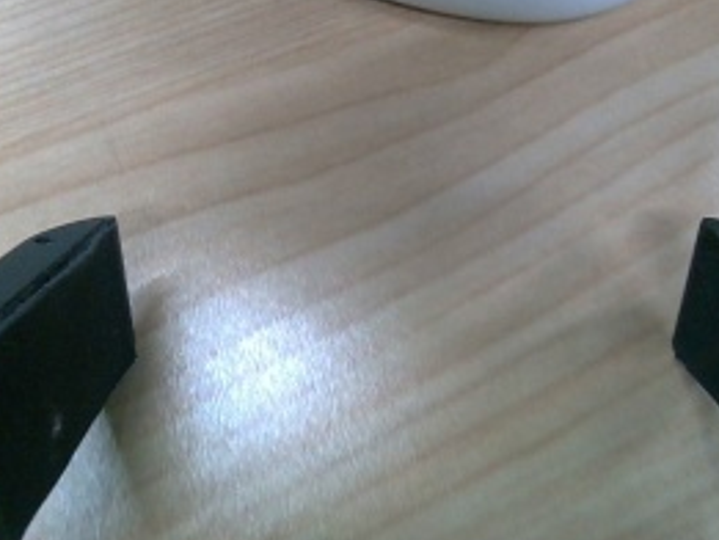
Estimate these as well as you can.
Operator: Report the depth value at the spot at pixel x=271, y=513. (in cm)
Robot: The depth of the spot at pixel x=271, y=513 is 9.0 cm.
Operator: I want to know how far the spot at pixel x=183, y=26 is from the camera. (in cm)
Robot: The z-distance from the camera to the spot at pixel x=183, y=26 is 12.4 cm.
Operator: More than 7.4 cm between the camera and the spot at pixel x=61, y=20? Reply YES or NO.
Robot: YES
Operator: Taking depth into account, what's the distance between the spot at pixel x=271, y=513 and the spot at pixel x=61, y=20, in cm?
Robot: A straight line from the spot at pixel x=271, y=513 to the spot at pixel x=61, y=20 would be 10.7 cm long.
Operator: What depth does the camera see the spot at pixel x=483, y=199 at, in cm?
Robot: The spot at pixel x=483, y=199 appears at a camera distance of 10.9 cm.
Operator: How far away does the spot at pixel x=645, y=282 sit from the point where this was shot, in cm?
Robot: The distance from the camera to the spot at pixel x=645, y=282 is 10.3 cm.
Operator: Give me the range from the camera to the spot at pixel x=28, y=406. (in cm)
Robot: The spot at pixel x=28, y=406 sits 6.5 cm from the camera.
